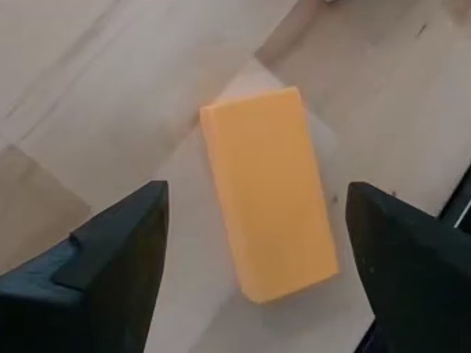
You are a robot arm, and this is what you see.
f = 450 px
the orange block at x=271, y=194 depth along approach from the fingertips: 2 centimetres
